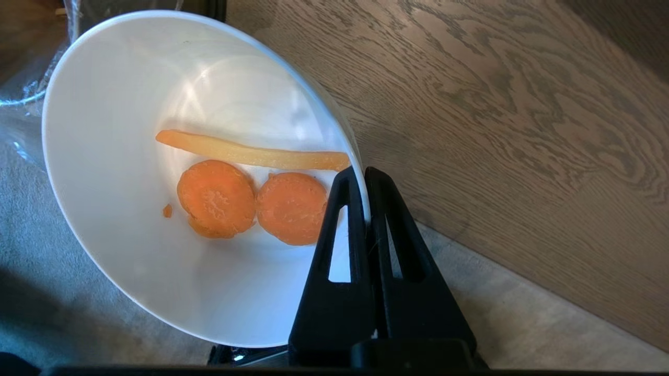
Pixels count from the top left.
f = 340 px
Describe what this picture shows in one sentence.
A black gripper reaches over the rim of a white bowl holding two round orange slices and a thin yellow-orange strip, beside a brown wood-grain surface.
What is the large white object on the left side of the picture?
A white bowl
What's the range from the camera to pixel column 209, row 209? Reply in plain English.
It's 5.9 inches away.
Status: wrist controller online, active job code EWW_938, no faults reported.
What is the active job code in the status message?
EWW_938
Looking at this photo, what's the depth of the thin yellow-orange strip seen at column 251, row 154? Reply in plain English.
Looks like 5.5 inches.
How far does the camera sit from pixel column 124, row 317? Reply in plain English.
33.0 inches, roughly.
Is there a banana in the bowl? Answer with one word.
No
